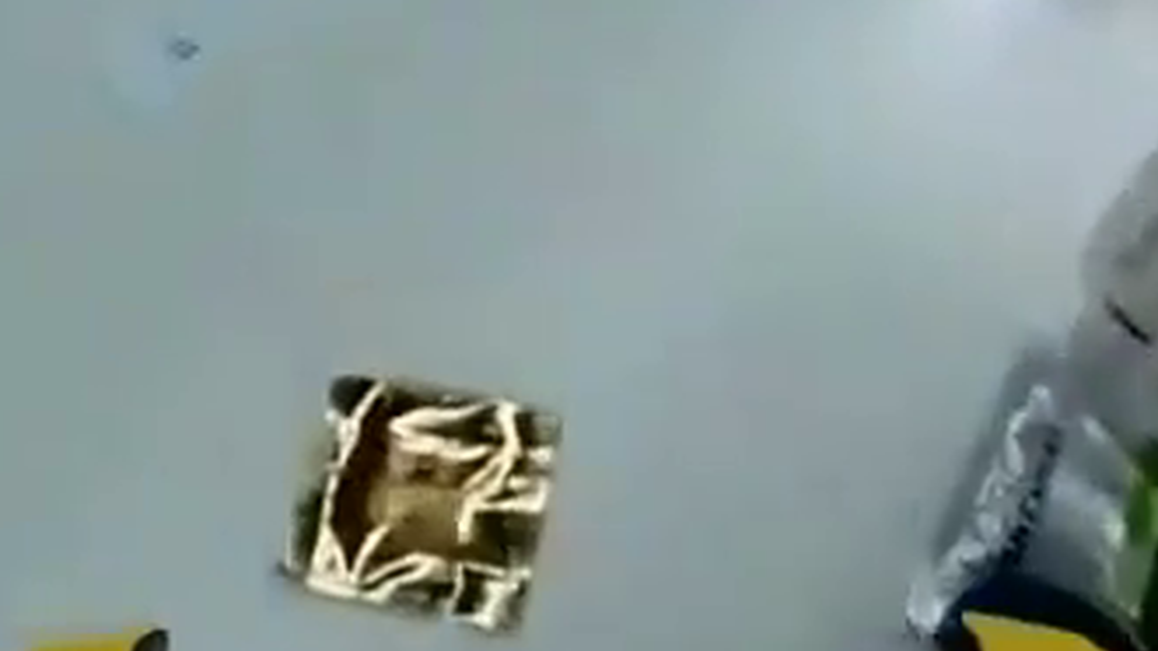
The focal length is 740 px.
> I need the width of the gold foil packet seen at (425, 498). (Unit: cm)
Approx. 6.2 cm.
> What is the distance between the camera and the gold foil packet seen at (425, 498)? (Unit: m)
Approx. 0.188 m.
